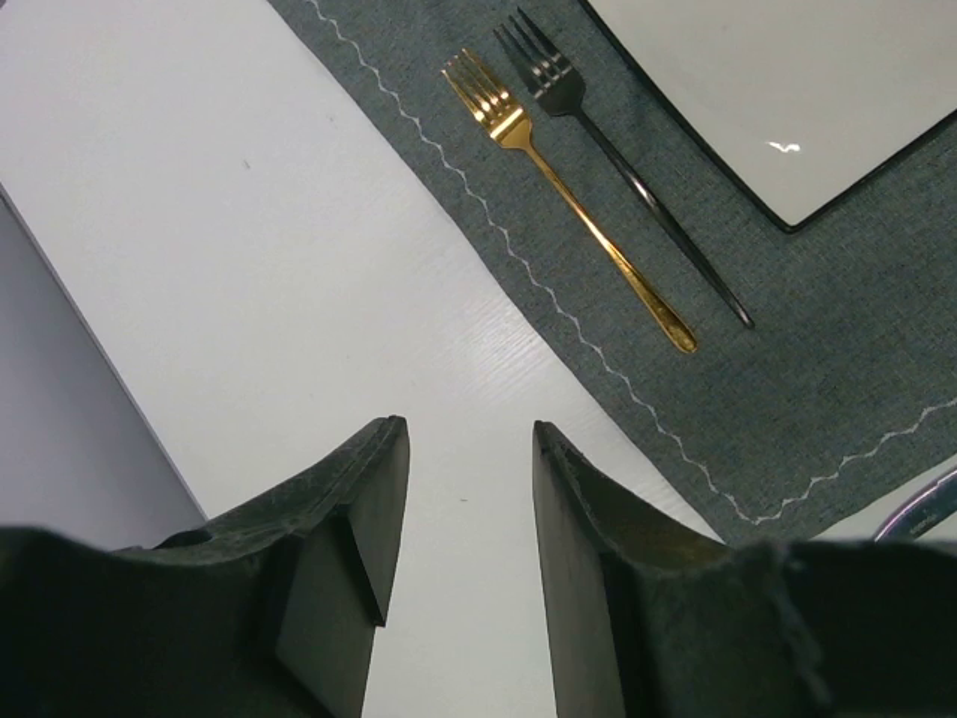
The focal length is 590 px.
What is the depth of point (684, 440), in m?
0.333
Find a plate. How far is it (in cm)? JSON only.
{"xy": [802, 93], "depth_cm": 28.6}
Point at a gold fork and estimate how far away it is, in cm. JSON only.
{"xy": [483, 93], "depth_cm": 34.1}
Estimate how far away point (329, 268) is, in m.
0.392
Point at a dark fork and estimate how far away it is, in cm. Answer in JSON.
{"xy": [549, 75], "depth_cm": 32.9}
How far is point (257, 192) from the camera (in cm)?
40.3
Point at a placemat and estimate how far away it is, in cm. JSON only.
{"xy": [796, 419], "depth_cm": 31.2}
